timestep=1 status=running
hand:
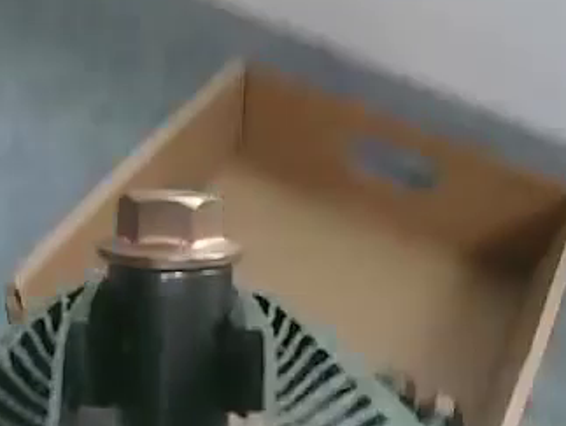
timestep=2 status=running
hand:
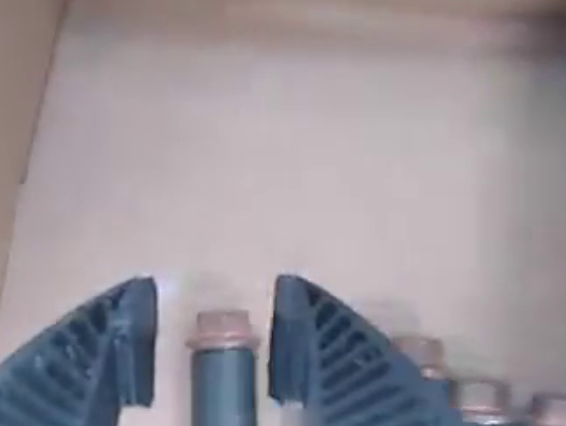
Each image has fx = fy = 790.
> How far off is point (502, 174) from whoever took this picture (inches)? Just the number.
8.7
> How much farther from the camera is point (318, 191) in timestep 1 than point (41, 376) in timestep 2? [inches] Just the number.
12.8
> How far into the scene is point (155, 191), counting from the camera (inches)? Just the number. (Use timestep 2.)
9.1
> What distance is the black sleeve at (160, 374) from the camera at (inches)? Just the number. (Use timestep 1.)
4.5
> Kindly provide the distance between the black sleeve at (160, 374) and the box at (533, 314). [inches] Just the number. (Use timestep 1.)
10.0
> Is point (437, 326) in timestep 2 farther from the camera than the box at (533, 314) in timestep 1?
no
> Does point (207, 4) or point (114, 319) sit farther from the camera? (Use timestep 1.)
point (207, 4)
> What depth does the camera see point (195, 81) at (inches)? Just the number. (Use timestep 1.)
18.8
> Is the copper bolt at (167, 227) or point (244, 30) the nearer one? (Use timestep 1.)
copper bolt at (167, 227)
